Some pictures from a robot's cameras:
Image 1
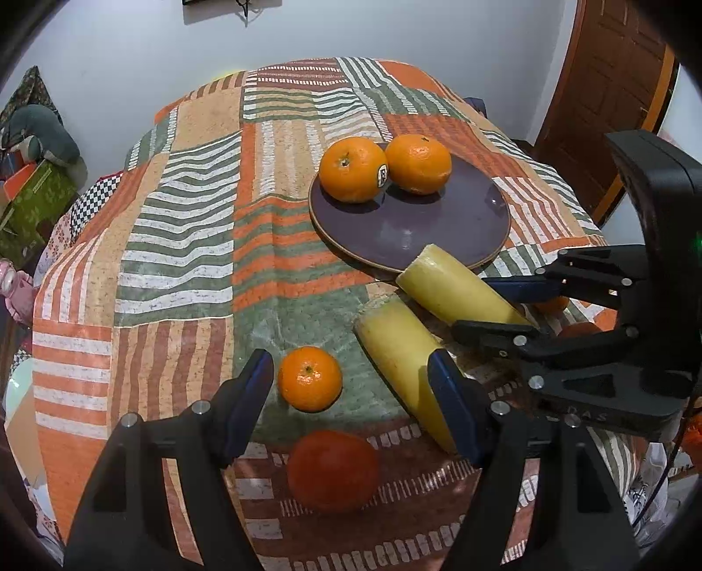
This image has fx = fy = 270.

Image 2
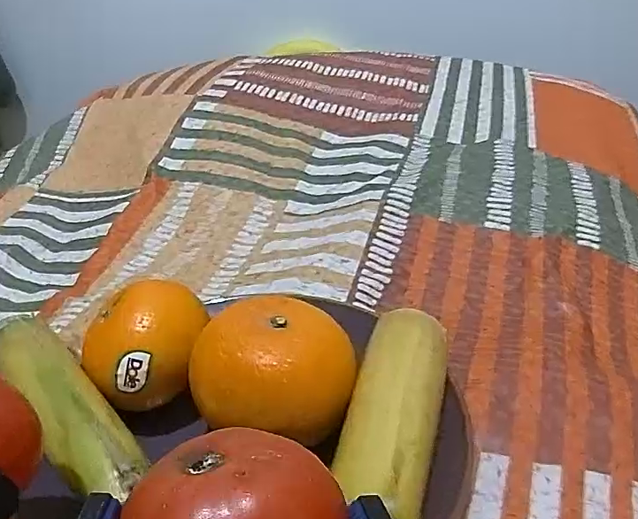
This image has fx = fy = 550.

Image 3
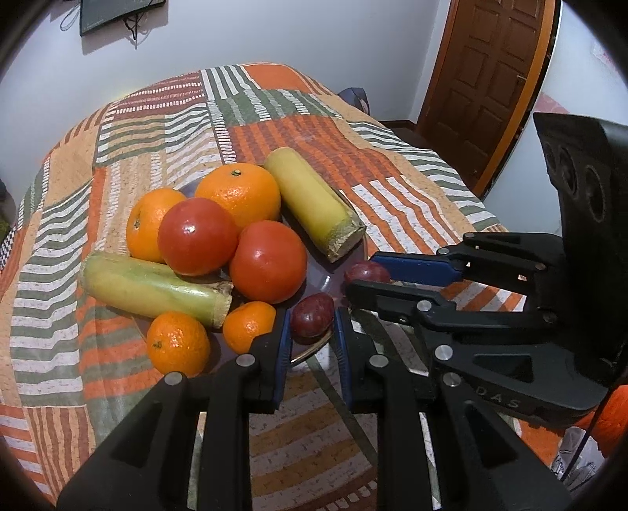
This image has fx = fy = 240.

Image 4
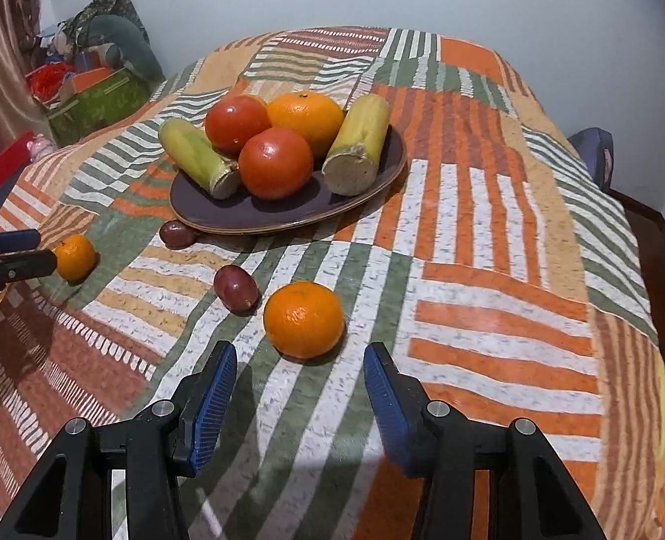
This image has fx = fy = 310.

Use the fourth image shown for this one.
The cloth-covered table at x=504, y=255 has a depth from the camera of 165 mm.
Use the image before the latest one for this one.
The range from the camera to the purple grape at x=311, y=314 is 119 mm.
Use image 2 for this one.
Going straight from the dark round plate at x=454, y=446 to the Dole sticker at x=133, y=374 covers 134 mm.
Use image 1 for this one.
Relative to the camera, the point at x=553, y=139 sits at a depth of 1400 mm.
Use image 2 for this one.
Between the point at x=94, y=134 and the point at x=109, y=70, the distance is 1015 mm.
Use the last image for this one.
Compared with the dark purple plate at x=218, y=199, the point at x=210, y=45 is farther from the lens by 870 mm.
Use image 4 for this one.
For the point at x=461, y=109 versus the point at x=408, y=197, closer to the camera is the point at x=408, y=197.
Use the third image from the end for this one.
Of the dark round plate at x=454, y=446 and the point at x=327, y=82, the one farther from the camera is the point at x=327, y=82.
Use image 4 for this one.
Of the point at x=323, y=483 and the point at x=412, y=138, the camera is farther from the point at x=412, y=138.
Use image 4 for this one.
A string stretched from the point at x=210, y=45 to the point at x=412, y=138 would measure 1421 mm.
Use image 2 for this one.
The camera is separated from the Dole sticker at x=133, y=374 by 213 mm.
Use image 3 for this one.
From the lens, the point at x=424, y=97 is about 1598 mm away.
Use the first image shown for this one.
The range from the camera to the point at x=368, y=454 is 112 mm.
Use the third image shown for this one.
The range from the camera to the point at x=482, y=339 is 78 mm.
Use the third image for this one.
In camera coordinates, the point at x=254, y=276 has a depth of 131 mm.
